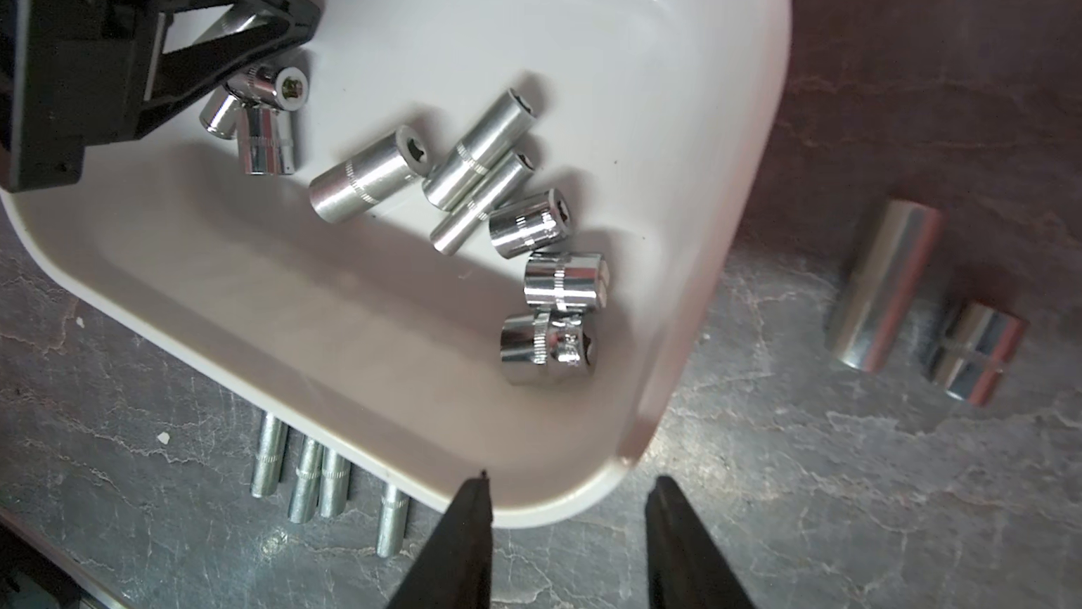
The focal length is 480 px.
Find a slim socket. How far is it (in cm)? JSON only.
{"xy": [511, 171], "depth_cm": 17.1}
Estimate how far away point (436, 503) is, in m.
0.129
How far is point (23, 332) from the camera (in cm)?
29.3
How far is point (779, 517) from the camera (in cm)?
16.9
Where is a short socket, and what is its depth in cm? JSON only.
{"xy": [389, 163], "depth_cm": 17.9}
